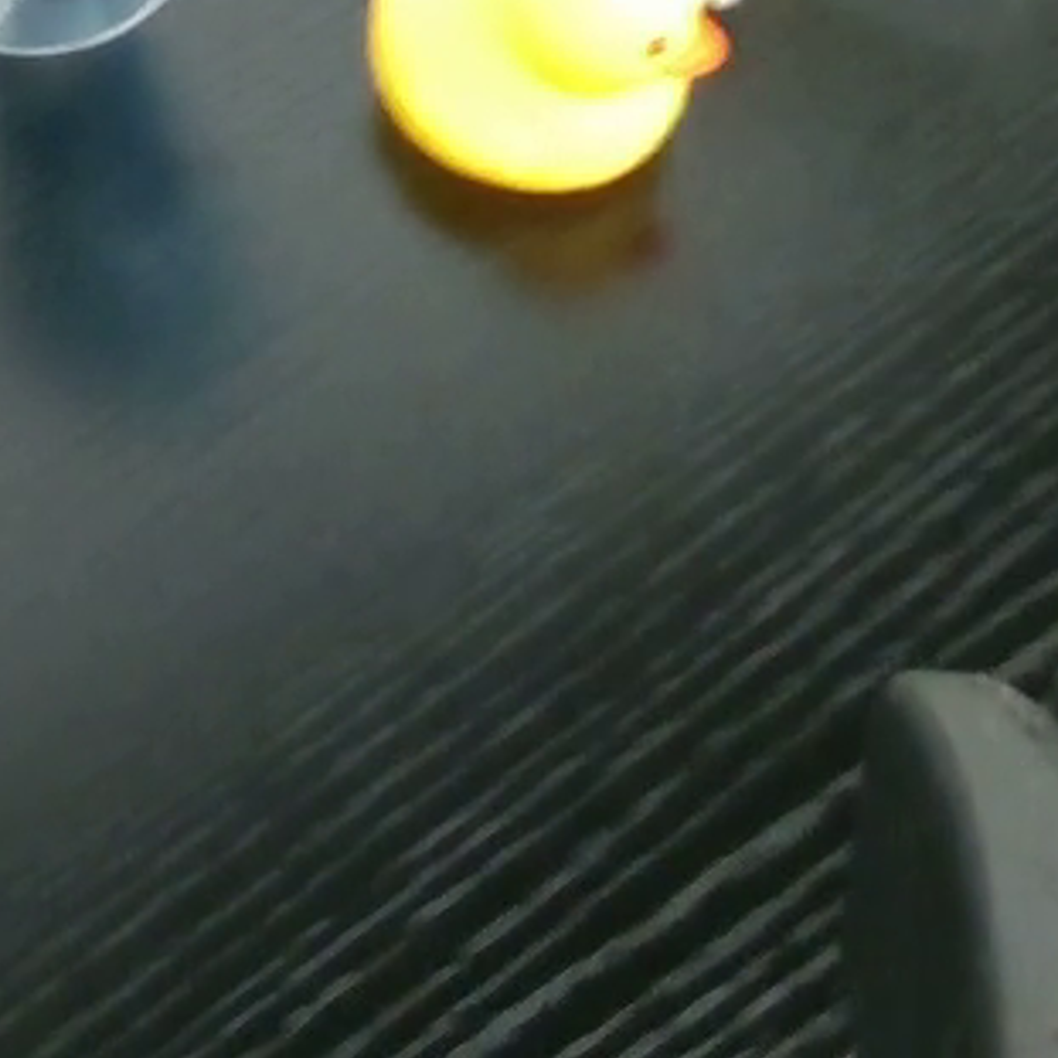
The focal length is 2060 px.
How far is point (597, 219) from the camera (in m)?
0.334
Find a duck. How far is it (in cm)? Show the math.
Location: (539, 52)
Edges: (374, 83), (719, 24)
Size in the image = sqrt((719 - 374)**2 + (83 - 24)**2) = 350 px
True size ~ 5.6 cm
Depth = focal length * true size / size in the image = 2060 * 5.6 / 350 = 33.0 cm
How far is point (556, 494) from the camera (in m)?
0.307
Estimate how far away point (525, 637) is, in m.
0.295
